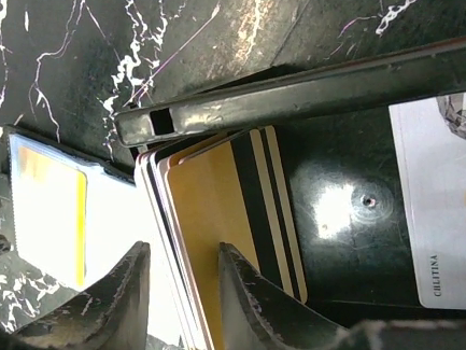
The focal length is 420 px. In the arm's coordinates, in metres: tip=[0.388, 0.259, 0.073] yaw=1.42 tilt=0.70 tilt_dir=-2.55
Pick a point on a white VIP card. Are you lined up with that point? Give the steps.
White VIP card: pixel (462, 144)
Spot straight below the gripper: (185, 252)
Gap right in the image: about 0.079 m
Gap up in the image: about 0.035 m
Image right, in the arm's axes = (cos(yaw), sin(yaw)) = (cos(1.42), sin(1.42)) = (0.150, 0.989)
Image up, in the arm's axes = (-sin(yaw), cos(yaw)) = (-0.989, 0.150)
Move = gap right * image right + gap up * image up = 0.079 * (0.150, 0.989) + 0.035 * (-0.989, 0.150) = (-0.023, 0.083) m
Target = tip + move = (0.388, 0.259) + (-0.023, 0.083) = (0.365, 0.342) m
Distance to move = sqrt((-0.023)^2 + 0.083^2) = 0.086 m
Lined up (within 0.02 m)? 0.086 >= 0.02, so no
